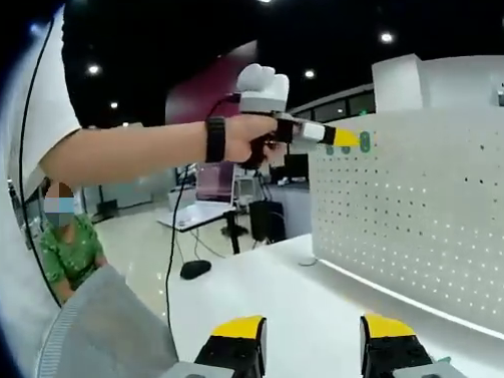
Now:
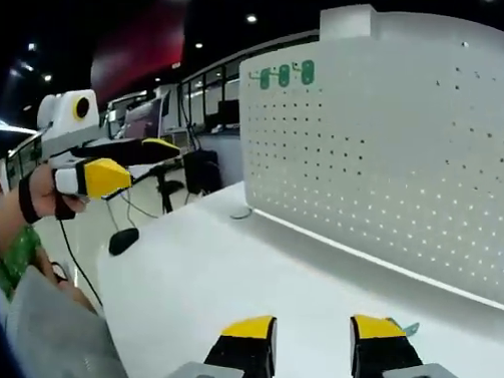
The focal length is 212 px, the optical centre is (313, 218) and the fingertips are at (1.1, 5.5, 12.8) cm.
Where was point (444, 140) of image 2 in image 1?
[479, 196]
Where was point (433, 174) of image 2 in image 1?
[468, 228]
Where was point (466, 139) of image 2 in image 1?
[498, 193]
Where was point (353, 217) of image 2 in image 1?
[403, 268]
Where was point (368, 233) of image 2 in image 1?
[416, 282]
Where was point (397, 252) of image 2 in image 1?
[440, 298]
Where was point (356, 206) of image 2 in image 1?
[406, 259]
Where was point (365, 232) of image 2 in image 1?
[413, 281]
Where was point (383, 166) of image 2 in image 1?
[428, 223]
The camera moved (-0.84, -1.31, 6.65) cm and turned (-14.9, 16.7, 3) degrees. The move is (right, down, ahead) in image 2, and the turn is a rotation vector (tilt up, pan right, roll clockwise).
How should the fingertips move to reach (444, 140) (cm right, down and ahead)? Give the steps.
Same point in image 1: (479, 196)
Lens distortion: too large to triangulate
Estimated depth ≈ 22.6 cm
Right of the camera ≈ 17.2 cm
Down from the camera ≈ -10.3 cm
Offset = (right, down, depth) − fingertips = (17.2, -10.3, 22.6) − (1.1, 5.5, 12.8) = (16.1, -15.8, 9.8) cm
Would closing now pinch that exact spot? no
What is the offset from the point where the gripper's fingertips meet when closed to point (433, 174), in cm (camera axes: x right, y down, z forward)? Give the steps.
Same point in image 1: (468, 228)
Lens distortion: too large to triangulate
Estimated depth ≈ 25.5 cm
Right of the camera ≈ 16.6 cm
Down from the camera ≈ -6.1 cm
Offset = (right, down, depth) − fingertips = (16.6, -6.1, 25.5) − (1.1, 5.5, 12.8) = (15.5, -11.6, 12.7) cm
Would closing now pinch that exact spot? no
